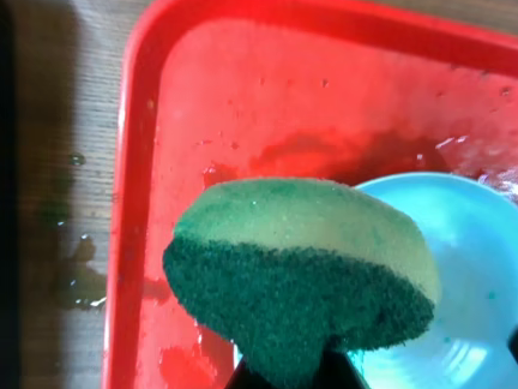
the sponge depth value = 0.074 m
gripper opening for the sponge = 0.050 m
